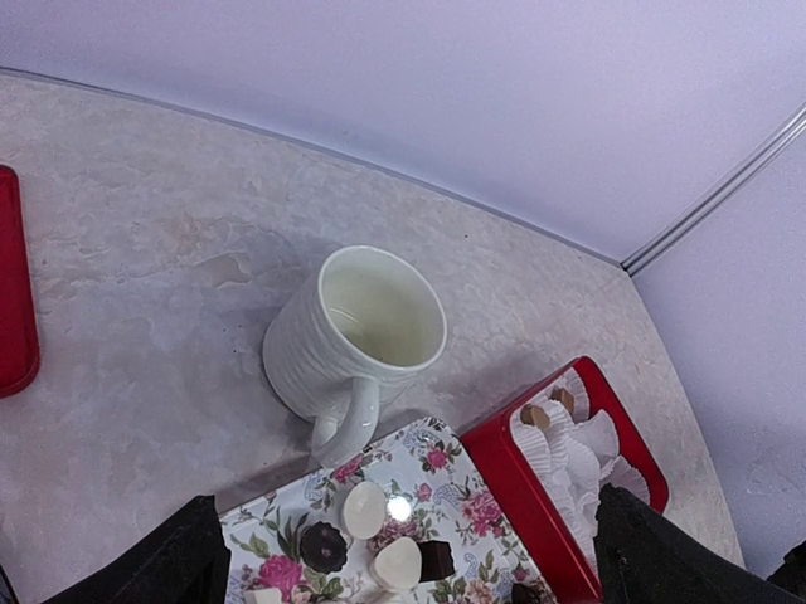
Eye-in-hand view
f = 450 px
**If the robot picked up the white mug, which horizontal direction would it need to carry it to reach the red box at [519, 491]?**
right

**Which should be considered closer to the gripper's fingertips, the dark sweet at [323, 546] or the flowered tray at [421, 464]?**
the dark sweet

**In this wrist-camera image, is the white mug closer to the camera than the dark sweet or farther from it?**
farther

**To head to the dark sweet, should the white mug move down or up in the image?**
down

